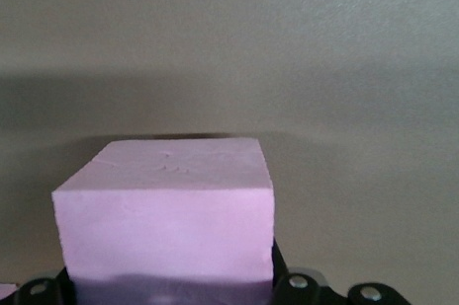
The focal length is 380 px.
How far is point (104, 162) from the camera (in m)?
0.134
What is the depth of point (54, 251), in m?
0.211
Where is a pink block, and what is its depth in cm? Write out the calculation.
Pixel: (164, 222)
Endpoints: (61, 242), (272, 237)
Size in pixels = √((272 − 61)² + (242 − 237)²) = 211 px
Physical size ≈ 6.1 cm
Distance = focal length × physical size ÷ size in pixels = 380 × 6.1 ÷ 211 = 11.0 cm
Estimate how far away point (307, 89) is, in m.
0.191
